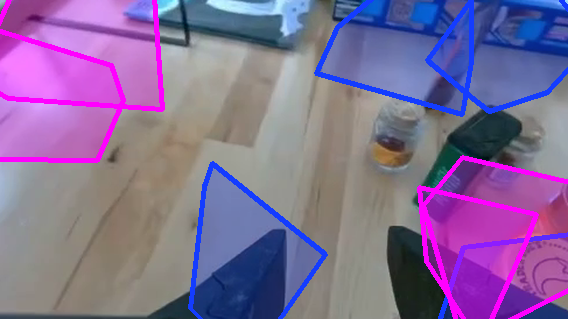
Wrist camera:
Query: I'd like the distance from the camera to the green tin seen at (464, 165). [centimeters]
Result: 25.5 cm
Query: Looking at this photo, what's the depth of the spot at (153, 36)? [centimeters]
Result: 45.7 cm
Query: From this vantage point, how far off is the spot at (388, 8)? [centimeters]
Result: 48.0 cm
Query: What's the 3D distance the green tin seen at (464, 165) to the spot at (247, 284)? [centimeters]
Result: 22.8 cm
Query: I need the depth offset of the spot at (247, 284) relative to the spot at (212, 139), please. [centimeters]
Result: -28.3 cm
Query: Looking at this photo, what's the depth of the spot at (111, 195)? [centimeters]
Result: 30.7 cm
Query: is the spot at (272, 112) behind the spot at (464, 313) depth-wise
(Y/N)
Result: Y
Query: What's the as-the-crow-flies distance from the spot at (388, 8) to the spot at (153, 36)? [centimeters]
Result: 29.1 cm
